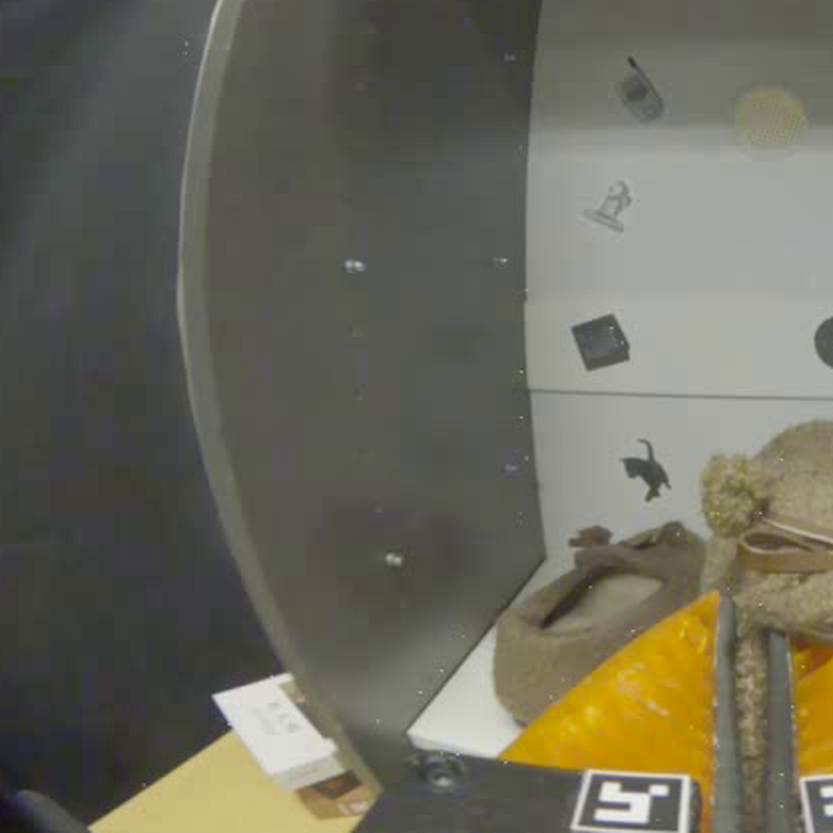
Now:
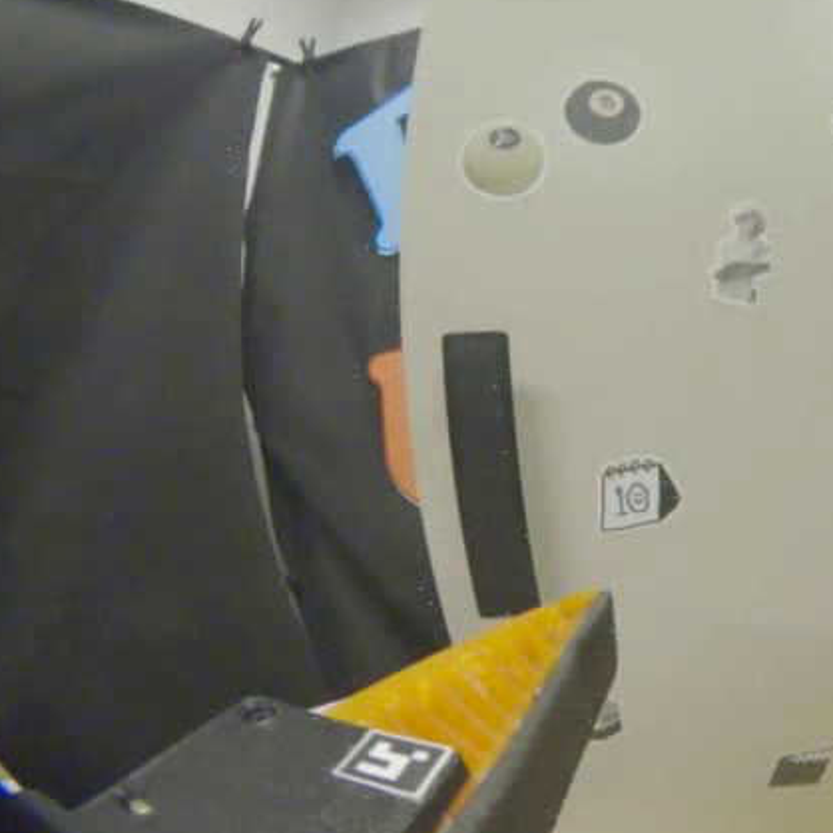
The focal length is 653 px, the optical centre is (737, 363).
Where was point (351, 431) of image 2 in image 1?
hidden
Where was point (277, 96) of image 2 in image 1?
out of view
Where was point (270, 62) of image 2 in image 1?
out of view
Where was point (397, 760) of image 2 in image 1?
on the gripper
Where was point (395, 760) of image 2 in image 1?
on the gripper
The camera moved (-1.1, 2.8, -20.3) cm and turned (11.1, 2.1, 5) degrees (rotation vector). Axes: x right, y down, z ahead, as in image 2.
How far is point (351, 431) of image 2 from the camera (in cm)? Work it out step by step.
In image 1: hidden, so can't triangulate
Estimated depth: about 85.6 cm
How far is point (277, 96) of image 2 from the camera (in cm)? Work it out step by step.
In image 1: out of view, so can't triangulate
Estimated depth: about 89.0 cm
